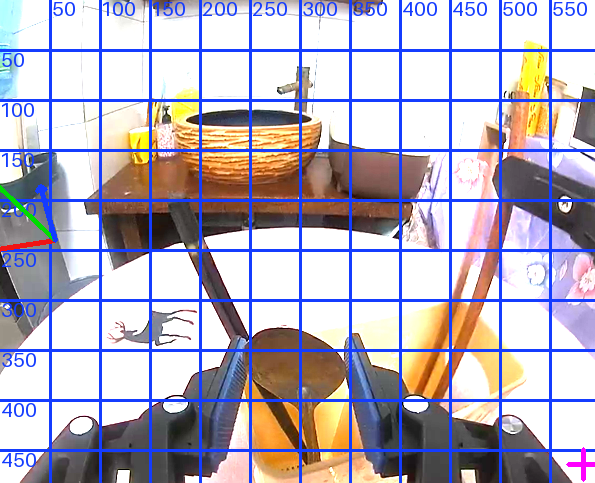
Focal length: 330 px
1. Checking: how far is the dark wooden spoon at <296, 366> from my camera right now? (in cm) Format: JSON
{"result_cm": 12.0}
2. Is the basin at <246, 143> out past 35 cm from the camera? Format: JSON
{"result": true}
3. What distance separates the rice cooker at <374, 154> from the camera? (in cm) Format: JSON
{"result_cm": 64.8}
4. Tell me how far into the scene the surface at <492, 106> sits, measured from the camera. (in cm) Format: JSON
{"result_cm": 106.9}
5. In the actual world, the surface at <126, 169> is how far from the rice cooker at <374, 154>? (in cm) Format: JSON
{"result_cm": 70.1}
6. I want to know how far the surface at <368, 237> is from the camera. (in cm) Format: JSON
{"result_cm": 57.1}
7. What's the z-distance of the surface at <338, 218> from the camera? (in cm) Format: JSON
{"result_cm": 77.4}
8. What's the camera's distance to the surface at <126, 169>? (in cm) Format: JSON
{"result_cm": 86.0}
